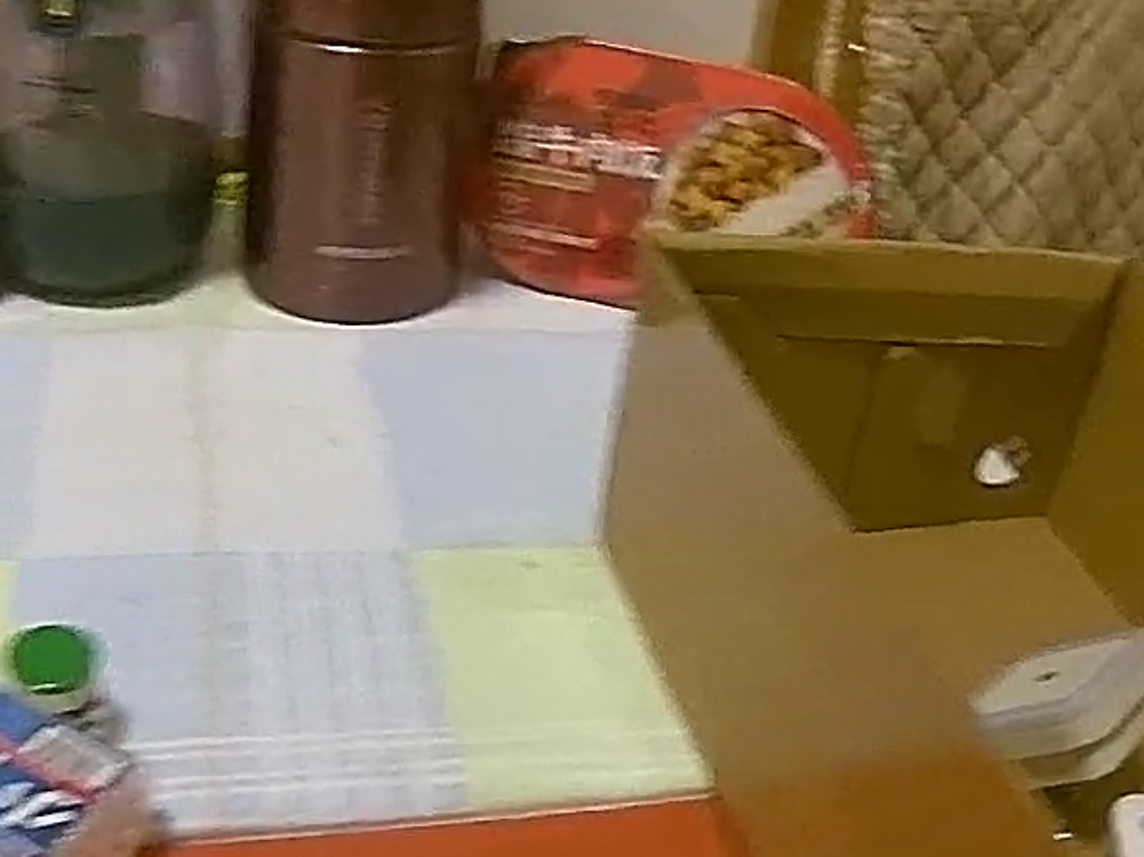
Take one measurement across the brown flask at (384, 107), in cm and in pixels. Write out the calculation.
Real size ≈ 10.8 cm
Edge pixels: (249, 101), (480, 112)
Size in the image = √((480 - 249)² + (112 - 101)²) = 231 px
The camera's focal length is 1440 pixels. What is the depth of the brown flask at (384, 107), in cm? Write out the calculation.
Distance = focal length × real size / size in the image = 1440 × 10.8 / 231 = 67.3 cm
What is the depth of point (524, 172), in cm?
70.6
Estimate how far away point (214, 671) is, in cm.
47.5
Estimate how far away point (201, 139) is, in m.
0.65
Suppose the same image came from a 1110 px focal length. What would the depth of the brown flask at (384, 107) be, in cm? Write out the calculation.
Distance = focal length × real size / size in the image = 1110 × 10.8 / 231 = 51.9 cm
